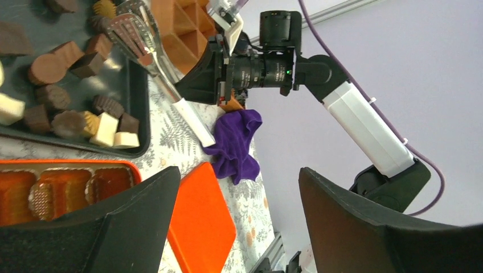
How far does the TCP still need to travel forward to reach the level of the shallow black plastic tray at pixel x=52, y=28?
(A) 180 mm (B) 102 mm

(A) 180 mm

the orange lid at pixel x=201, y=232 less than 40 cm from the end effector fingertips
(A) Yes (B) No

(A) Yes

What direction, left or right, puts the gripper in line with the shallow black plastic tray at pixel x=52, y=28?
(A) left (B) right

(A) left

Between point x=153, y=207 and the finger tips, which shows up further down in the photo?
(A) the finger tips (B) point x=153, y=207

(B) point x=153, y=207

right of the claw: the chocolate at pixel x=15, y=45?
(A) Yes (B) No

(B) No

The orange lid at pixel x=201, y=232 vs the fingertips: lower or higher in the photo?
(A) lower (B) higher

(A) lower

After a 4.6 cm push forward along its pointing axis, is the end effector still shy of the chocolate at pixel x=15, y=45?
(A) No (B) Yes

(B) Yes

